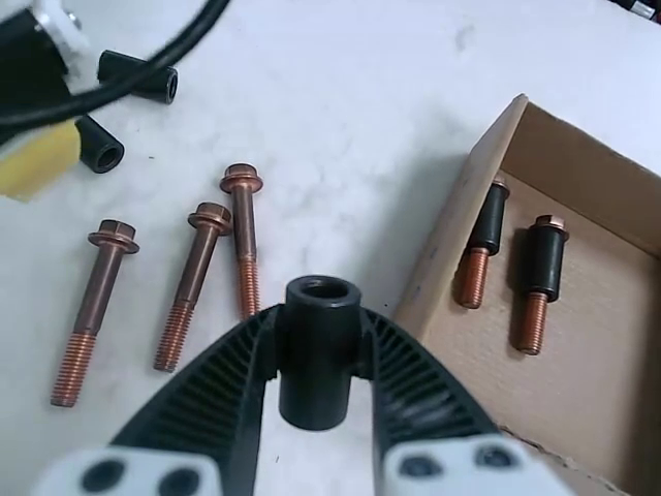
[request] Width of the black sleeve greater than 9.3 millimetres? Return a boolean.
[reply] True
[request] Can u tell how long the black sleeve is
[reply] 42 millimetres.
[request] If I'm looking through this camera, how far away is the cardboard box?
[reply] 205 millimetres.
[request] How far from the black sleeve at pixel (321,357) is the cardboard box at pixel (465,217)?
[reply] 113 millimetres.
